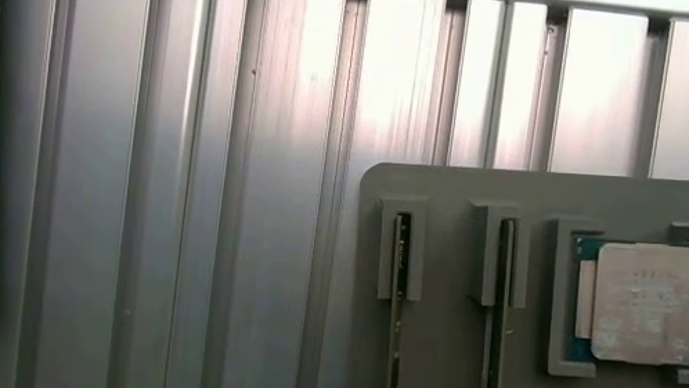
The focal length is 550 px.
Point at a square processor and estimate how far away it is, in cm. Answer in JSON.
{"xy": [645, 300], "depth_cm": 19.4}
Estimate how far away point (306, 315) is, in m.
0.222
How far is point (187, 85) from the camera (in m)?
0.223
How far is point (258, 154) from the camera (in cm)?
22.2
